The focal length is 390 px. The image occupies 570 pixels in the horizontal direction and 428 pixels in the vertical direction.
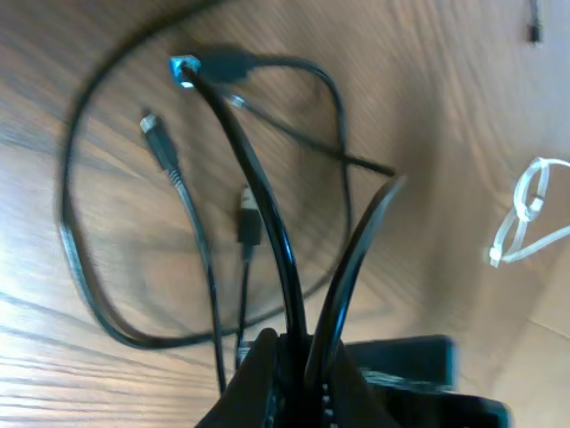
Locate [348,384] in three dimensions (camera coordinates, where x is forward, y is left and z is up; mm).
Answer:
(65, -11, -29)

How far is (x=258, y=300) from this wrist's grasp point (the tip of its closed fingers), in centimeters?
17.9

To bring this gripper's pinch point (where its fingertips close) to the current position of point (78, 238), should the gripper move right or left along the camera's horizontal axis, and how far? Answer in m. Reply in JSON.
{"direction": "left", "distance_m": 0.098}

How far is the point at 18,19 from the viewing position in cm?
14.4

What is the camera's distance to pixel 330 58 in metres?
0.242

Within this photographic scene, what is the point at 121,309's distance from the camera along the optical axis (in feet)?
0.680

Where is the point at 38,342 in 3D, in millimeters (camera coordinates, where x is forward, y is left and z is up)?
(185, 116, -61)

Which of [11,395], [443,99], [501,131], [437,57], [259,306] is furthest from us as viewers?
[501,131]

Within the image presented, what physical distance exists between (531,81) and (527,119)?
0.051 metres

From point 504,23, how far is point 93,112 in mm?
383

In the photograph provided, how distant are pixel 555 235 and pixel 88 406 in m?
0.865

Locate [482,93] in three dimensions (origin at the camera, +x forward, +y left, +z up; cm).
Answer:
(38.1, -20.0, 12.2)

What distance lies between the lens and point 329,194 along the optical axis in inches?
11.11

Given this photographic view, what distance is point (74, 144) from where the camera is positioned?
0.552ft

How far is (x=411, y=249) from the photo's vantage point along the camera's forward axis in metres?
0.389

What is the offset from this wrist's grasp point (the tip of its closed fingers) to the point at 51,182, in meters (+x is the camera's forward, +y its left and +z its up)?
(0.072, 0.102, 0.047)

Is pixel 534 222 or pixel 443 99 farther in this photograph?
pixel 534 222

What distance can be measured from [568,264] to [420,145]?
740 mm

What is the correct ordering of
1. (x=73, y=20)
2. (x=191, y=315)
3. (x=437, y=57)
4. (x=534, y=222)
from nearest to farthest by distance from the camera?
(x=73, y=20)
(x=191, y=315)
(x=437, y=57)
(x=534, y=222)

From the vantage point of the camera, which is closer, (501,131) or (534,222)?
(501,131)

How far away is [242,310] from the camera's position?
0.863 feet

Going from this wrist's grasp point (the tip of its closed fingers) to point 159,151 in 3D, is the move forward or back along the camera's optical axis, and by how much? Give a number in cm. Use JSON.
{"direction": "forward", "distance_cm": 9.7}

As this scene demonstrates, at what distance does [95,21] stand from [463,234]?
43.6cm

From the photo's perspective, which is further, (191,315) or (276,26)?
(191,315)

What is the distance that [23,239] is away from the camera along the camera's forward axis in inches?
6.60

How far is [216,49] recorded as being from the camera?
0.635 feet

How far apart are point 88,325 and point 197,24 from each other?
0.158 meters
